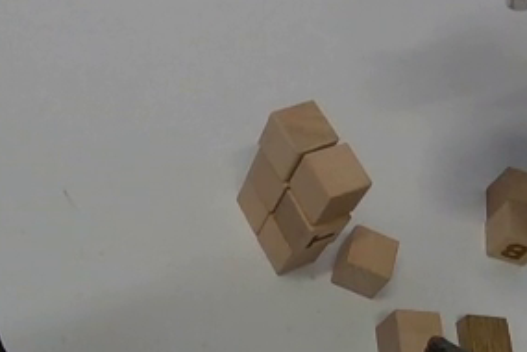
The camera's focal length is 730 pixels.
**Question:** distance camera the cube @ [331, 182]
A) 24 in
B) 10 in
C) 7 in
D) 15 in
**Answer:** D) 15 in

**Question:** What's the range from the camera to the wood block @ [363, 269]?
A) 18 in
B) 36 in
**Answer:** A) 18 in

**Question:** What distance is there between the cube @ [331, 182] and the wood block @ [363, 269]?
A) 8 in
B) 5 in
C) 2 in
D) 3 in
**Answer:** D) 3 in

